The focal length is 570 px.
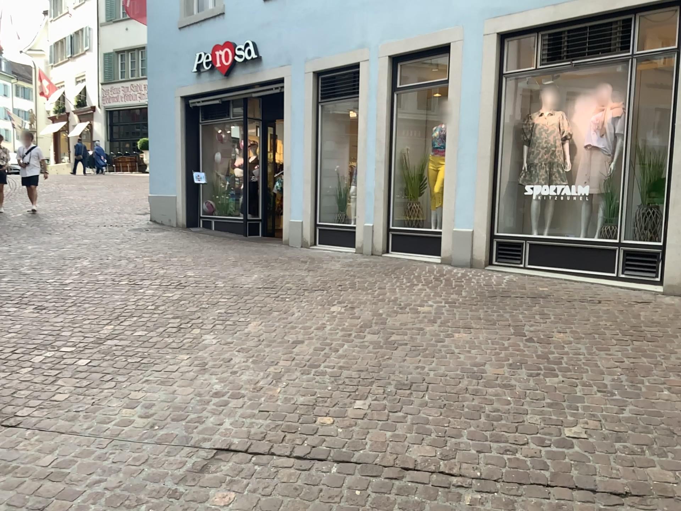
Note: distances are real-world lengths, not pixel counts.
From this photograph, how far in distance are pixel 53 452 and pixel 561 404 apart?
2.68 meters

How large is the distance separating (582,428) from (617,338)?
4.91ft

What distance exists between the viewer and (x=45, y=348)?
14.2 feet

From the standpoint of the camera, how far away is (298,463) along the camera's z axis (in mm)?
2656

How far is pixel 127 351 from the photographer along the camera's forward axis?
417 cm

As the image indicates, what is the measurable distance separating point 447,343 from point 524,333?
641 millimetres

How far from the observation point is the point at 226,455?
2.75 metres

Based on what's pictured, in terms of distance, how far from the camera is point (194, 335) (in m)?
4.47

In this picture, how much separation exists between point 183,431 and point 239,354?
1.08 m

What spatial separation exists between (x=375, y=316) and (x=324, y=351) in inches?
34.3

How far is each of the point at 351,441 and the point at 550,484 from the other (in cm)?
93

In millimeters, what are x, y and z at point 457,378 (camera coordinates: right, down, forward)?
(763, 759, 3535)

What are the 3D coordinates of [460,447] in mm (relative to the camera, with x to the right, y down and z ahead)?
(607, 926, 2754)

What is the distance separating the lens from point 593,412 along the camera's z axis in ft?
9.98

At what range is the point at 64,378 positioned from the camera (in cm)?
376

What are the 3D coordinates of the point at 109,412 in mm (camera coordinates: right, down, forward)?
(-1288, 894, 3244)

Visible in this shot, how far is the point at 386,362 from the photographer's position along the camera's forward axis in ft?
12.6

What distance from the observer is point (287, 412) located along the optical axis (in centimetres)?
316
